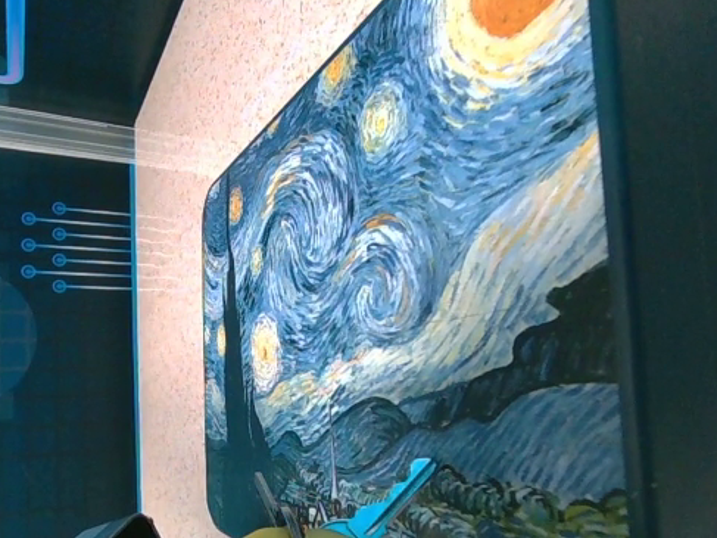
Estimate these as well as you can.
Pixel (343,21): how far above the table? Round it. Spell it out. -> Zero centimetres
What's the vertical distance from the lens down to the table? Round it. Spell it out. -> Fourteen centimetres
